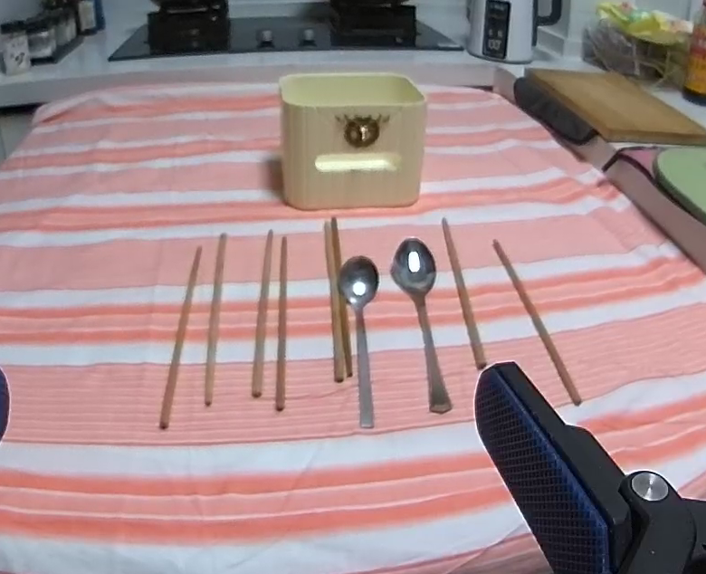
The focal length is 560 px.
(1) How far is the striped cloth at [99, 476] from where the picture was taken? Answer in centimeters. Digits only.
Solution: 32.2
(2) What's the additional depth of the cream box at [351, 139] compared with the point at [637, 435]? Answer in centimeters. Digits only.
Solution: 21.5
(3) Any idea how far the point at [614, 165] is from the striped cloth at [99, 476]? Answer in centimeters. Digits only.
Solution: 68.2
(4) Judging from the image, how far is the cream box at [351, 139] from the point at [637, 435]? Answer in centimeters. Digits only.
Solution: 40.8
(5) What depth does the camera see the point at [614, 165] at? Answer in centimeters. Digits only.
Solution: 67.9
